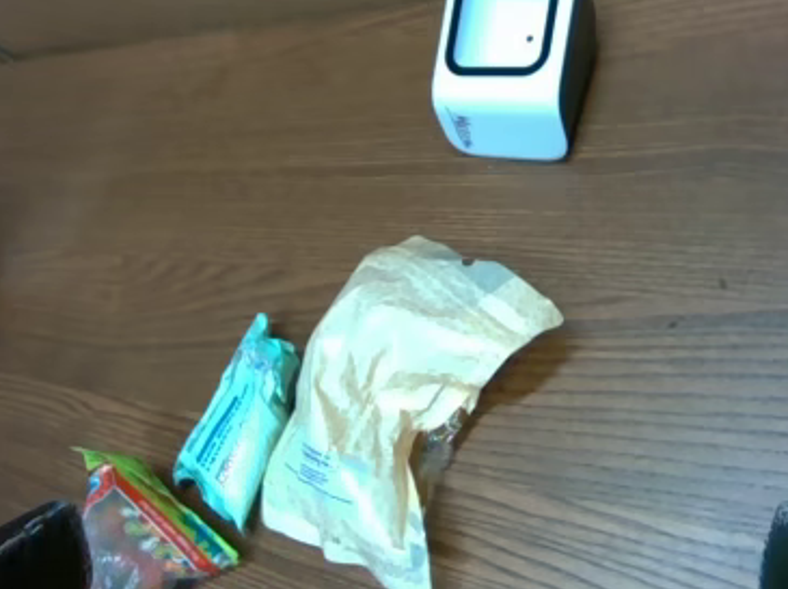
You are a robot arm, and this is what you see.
Query: If the packet at (435,316) and the blue wrapper at (223,458) swapped places, which way would the blue wrapper at (223,458) have to move across the image, right or left?
Result: right
Query: A mislabeled point sits on the blue wrapper at (223,458) although it was supposed to mark the packet at (435,316). Is the mistake an offset to the right or left?
Result: left
Query: A caption banner slides in from one edge of the photo. From which edge, bottom or top, must it come to cover the blue wrapper at (223,458) before the packet at (435,316)?
Result: bottom
Query: If y increases upward from the bottom of the image, is the y of the blue wrapper at (223,458) minus the y of the packet at (435,316) negative or positive?
Result: negative
